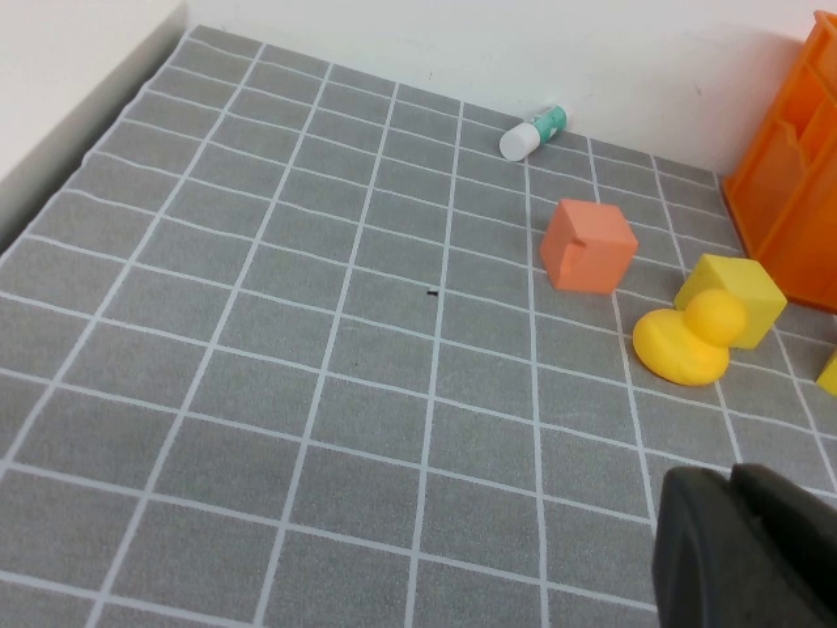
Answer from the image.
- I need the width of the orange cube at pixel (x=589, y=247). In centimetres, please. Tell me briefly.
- Best guess: 5.6 centimetres.
